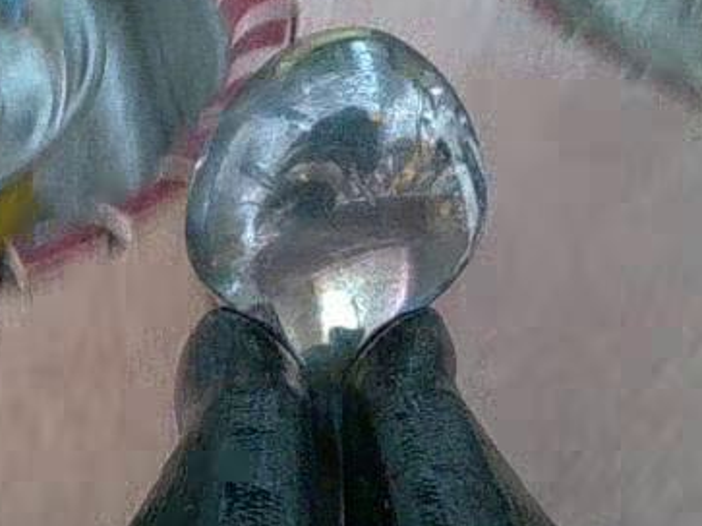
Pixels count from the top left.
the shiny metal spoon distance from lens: 4in.
